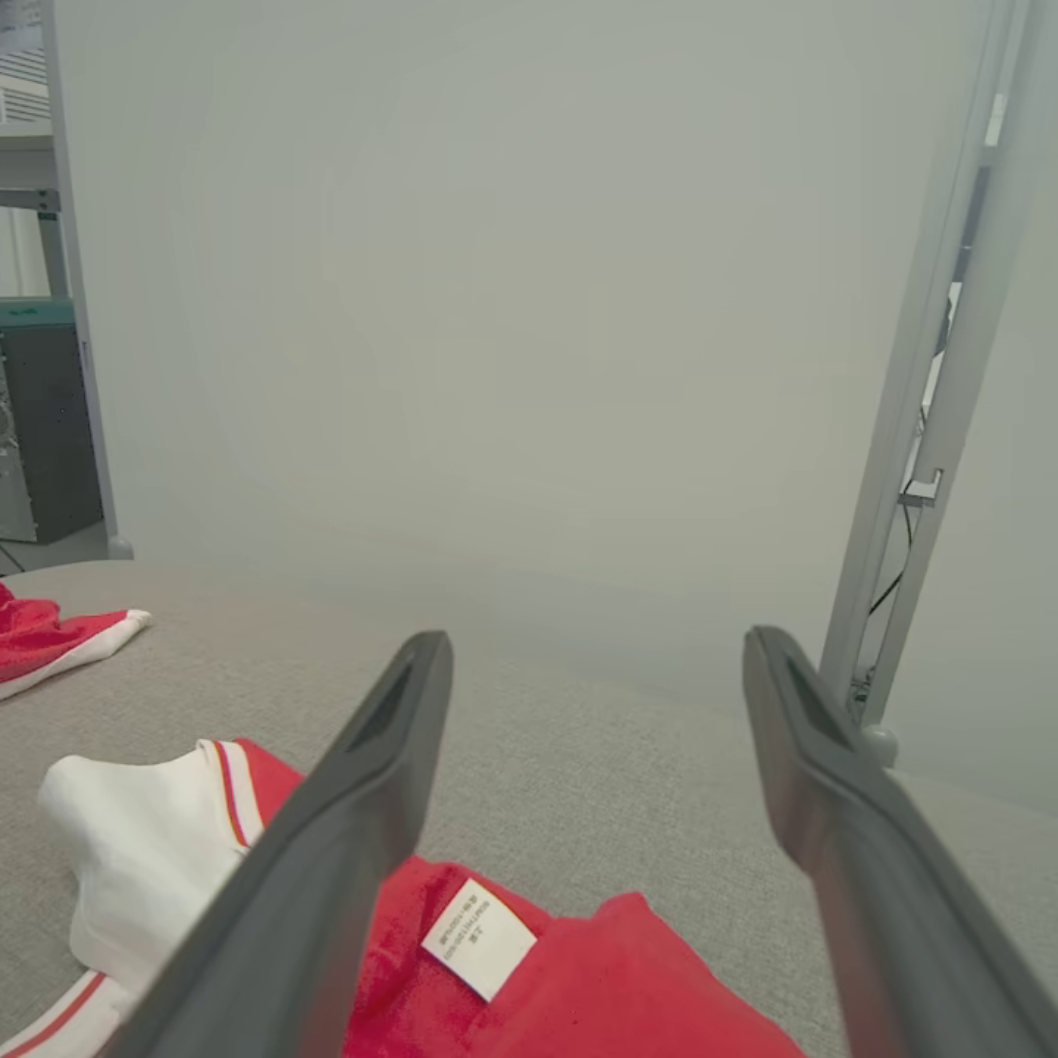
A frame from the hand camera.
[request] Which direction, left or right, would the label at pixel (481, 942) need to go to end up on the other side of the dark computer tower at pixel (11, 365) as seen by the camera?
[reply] left
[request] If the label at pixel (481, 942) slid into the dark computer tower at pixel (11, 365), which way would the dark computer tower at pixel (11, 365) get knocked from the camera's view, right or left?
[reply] left
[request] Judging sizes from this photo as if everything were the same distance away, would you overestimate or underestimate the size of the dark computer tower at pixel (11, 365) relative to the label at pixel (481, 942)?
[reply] underestimate
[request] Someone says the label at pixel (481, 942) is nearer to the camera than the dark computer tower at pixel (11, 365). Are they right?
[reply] yes
